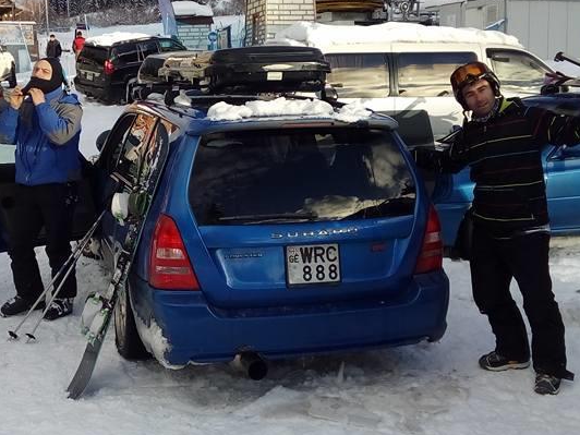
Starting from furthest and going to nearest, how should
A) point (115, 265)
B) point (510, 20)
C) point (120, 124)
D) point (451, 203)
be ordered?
point (510, 20) > point (451, 203) > point (120, 124) > point (115, 265)

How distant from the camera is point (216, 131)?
3.89m

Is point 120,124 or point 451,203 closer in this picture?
point 120,124

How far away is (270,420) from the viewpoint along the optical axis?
3.83 m

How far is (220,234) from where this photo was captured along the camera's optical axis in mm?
3771

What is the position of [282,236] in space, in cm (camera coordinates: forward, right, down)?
(381, -4, 9)

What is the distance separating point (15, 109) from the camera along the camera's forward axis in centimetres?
516

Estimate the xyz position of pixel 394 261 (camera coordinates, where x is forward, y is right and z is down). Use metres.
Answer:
(4.04, 0.53, 0.22)

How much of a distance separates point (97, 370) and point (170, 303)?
3.32ft

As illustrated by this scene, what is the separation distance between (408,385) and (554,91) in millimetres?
4960

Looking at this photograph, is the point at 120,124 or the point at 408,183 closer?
the point at 408,183

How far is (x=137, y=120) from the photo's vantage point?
208 inches

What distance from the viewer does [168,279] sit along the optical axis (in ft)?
12.5

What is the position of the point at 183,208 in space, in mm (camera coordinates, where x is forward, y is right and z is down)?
(3798, -520, -42)

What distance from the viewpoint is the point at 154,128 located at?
4.69 metres

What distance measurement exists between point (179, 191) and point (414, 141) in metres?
4.83

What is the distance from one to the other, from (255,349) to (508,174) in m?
1.60

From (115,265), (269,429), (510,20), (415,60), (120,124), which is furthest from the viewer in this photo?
(510,20)

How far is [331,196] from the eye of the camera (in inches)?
156

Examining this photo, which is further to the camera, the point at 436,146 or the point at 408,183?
the point at 436,146

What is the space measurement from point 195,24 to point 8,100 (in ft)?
127

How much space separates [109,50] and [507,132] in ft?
55.8

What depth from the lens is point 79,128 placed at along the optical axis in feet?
16.9
